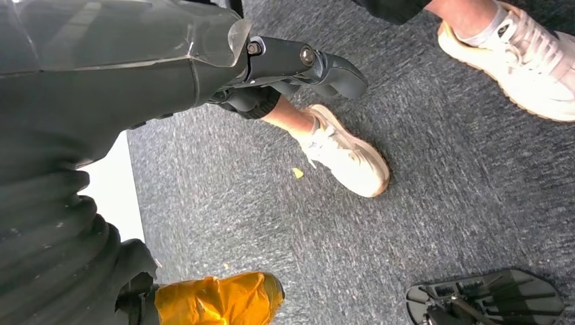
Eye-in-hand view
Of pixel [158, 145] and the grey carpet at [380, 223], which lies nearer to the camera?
The grey carpet at [380, 223] is nearer.
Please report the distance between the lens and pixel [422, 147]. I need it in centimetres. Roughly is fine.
I'd estimate 50 cm.
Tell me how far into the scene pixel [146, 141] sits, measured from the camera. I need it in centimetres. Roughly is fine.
Maybe 111 cm.
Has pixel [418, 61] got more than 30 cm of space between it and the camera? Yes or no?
Yes
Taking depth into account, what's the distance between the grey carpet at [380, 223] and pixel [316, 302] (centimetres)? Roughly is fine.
Close to 23 cm.
